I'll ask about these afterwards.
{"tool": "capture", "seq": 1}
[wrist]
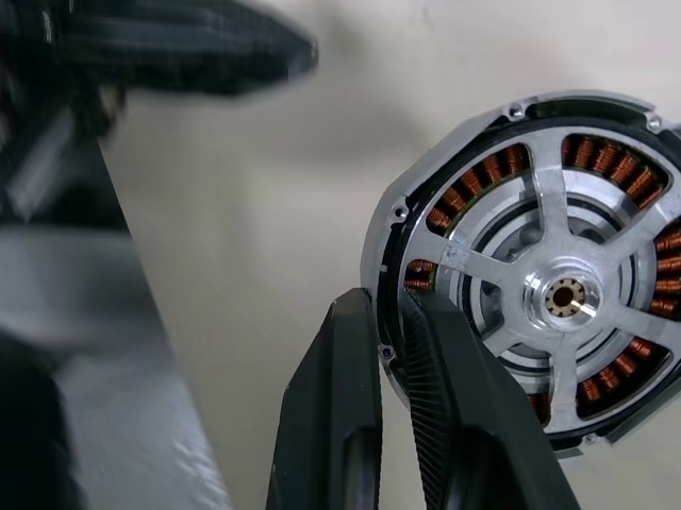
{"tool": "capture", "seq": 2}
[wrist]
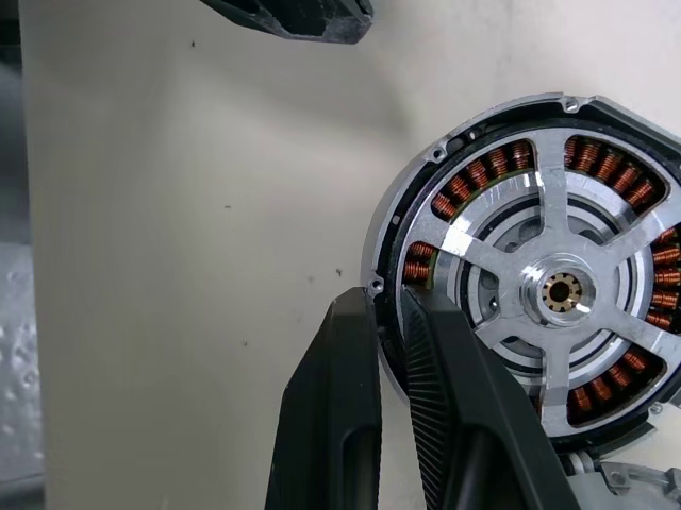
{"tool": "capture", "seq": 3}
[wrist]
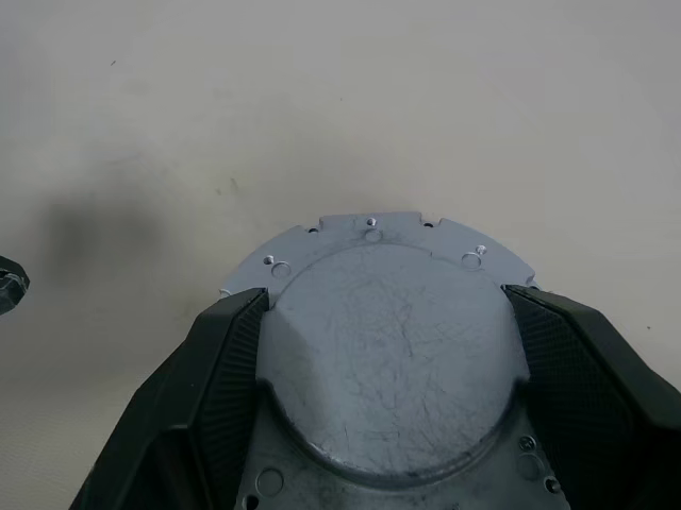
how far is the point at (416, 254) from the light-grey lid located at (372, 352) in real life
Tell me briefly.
The distance is about 2.8cm.
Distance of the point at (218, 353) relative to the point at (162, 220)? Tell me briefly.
About 11.3cm apart.
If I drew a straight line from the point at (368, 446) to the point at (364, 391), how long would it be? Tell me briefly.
Around 1.0cm, point to point.
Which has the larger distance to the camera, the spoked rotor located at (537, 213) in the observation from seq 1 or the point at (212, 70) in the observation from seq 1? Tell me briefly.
The farther one is the point at (212, 70) in the observation from seq 1.
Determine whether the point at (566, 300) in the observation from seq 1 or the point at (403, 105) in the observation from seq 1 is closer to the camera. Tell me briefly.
It looks like the point at (566, 300) in the observation from seq 1 is nearer.
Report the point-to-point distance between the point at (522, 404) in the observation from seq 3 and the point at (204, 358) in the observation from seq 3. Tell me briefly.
I'd say 6.0cm.
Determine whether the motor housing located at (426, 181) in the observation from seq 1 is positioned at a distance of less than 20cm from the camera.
Yes.
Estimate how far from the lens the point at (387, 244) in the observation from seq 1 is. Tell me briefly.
Approximately 9.5cm.
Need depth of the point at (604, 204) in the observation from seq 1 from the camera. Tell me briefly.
The camera is 9.3cm from the point at (604, 204) in the observation from seq 1.
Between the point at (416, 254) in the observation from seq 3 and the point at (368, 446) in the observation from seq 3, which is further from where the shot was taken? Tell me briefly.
The point at (416, 254) in the observation from seq 3 sits farther back.
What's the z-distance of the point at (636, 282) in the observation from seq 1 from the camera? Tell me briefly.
Looks like 9.4cm.
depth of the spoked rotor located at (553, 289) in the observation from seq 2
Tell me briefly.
Looks like 9.8cm.
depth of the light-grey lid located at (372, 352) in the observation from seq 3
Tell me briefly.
8.5cm or so.
